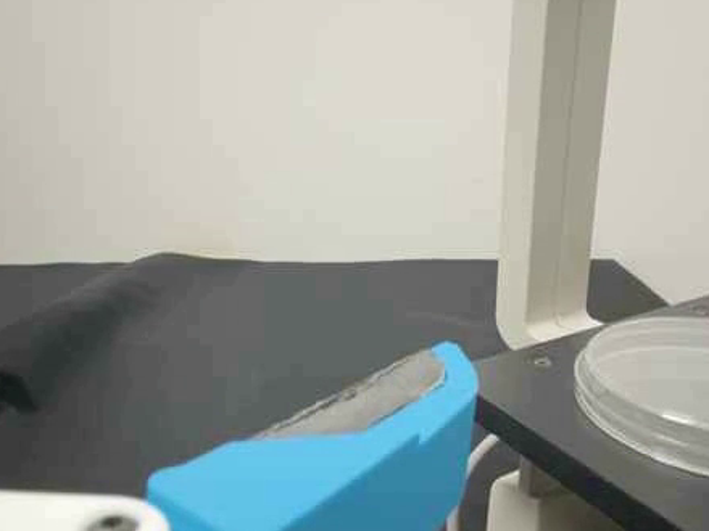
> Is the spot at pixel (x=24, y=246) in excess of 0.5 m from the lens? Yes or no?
yes
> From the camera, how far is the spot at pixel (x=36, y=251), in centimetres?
106.2 cm
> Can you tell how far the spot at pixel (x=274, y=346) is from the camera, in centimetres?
73.6 cm
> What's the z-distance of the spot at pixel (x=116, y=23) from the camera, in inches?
37.4 in
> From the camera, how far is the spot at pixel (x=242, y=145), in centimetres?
98.2 cm
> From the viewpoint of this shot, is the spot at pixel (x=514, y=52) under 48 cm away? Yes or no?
yes
